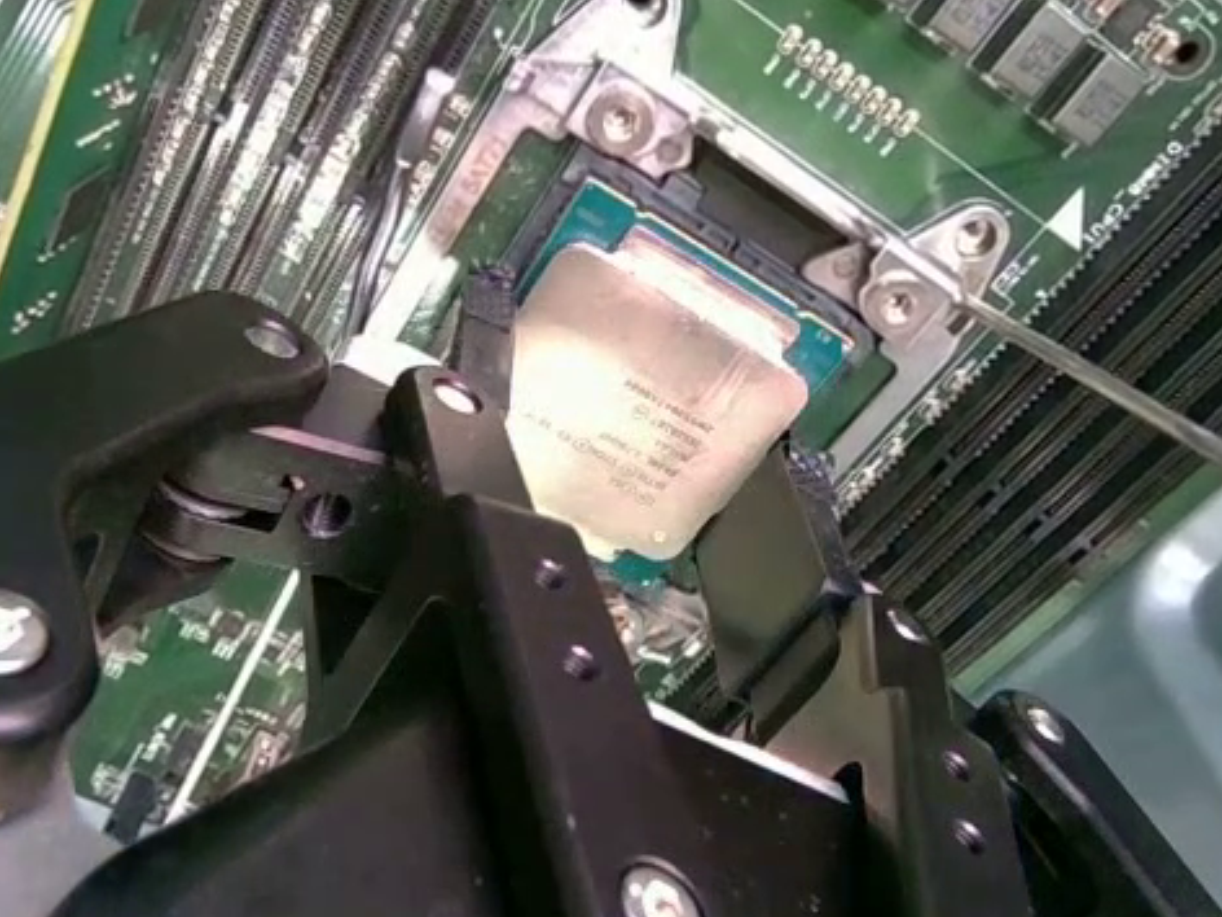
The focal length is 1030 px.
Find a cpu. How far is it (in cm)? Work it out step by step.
Position in the image: (643, 415)
Opposite edges: (516, 313), (757, 464)
Apparent span = sqrt((757 - 516)**2 + (464 - 313)**2) = 284 px
Physical span ~ 4.2 cm
Distance = focal length * physical span / apparent span = 1030 * 4.2 / 284 = 15.2 cm
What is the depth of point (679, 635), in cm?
18.1
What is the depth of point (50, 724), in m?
0.060
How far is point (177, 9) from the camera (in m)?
0.125
